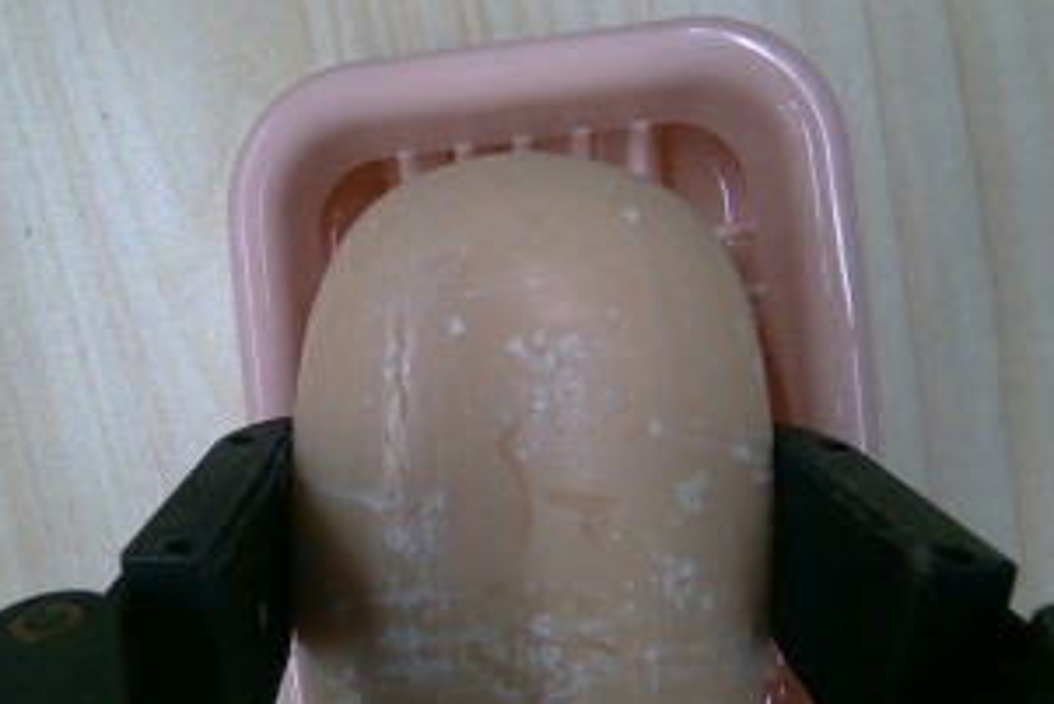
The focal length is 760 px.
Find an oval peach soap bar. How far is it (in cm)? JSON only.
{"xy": [530, 495], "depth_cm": 7.1}
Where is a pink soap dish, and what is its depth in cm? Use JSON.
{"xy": [684, 99], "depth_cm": 9.8}
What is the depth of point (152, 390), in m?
0.14
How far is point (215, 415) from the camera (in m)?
0.14
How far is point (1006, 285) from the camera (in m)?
0.13
